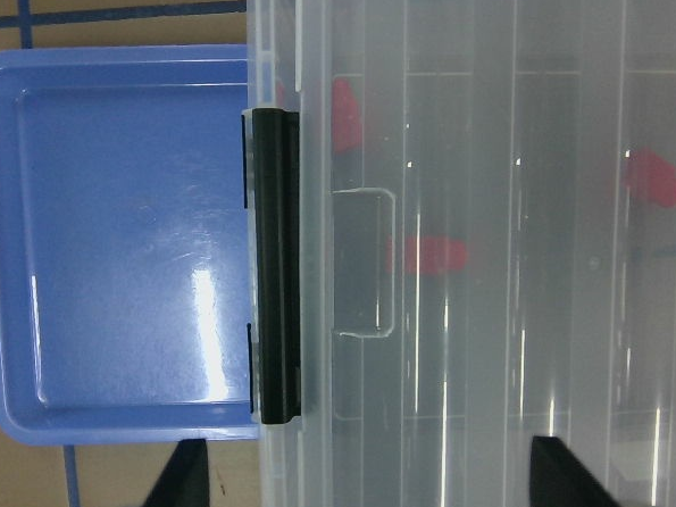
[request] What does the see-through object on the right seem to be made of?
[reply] Plastic
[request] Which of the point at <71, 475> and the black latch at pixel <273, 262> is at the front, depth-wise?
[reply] the black latch at pixel <273, 262>
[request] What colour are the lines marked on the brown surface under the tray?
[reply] Blue
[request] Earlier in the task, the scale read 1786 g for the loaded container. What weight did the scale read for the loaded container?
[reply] The scale read 1786 g.
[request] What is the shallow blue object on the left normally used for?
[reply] Holding or carrying items
